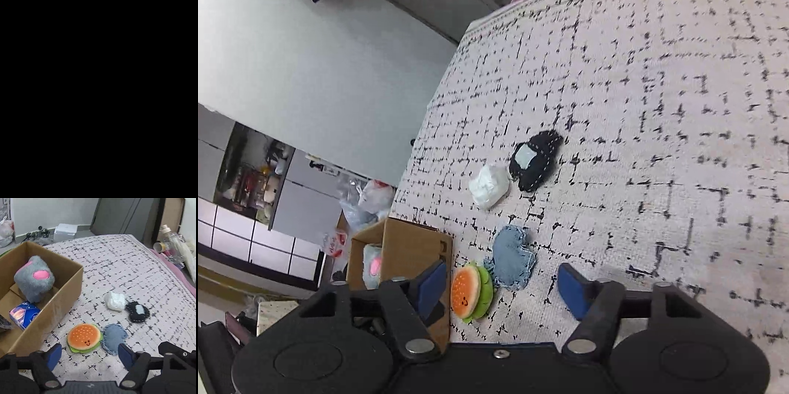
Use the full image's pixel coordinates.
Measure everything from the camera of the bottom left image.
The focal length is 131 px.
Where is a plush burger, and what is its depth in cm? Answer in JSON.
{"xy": [84, 337], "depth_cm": 21.7}
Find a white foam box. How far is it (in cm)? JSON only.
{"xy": [65, 231], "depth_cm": 100.0}
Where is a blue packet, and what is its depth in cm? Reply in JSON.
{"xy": [24, 316], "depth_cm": 21.2}
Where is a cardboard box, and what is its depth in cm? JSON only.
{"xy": [50, 320], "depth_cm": 19.4}
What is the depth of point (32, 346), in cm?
17.4
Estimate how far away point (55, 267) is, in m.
0.24
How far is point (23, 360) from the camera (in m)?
0.08
